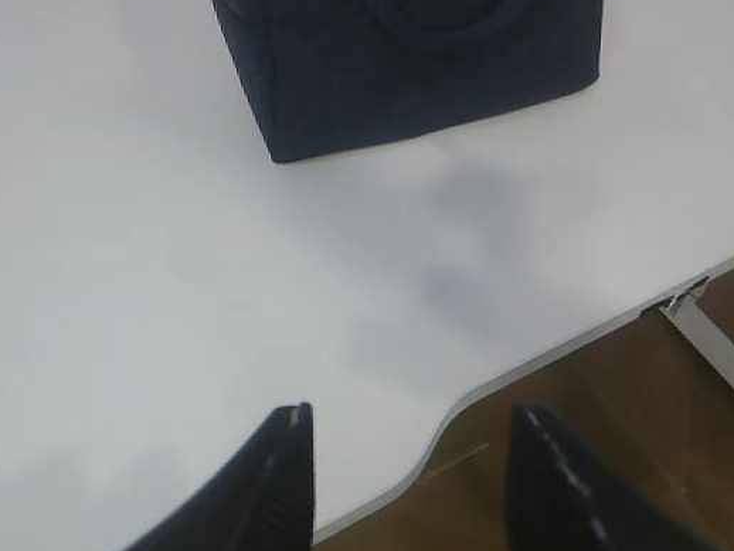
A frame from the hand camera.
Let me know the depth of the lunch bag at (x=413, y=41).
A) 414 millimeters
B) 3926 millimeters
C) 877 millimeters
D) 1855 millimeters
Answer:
A
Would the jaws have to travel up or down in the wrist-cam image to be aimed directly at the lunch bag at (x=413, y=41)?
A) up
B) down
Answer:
A
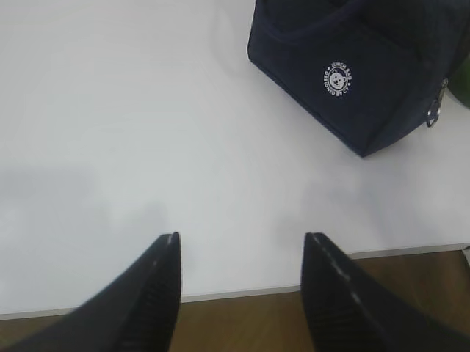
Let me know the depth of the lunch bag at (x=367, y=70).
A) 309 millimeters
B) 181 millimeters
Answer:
A
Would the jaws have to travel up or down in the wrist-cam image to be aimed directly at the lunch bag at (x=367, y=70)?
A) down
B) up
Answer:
B
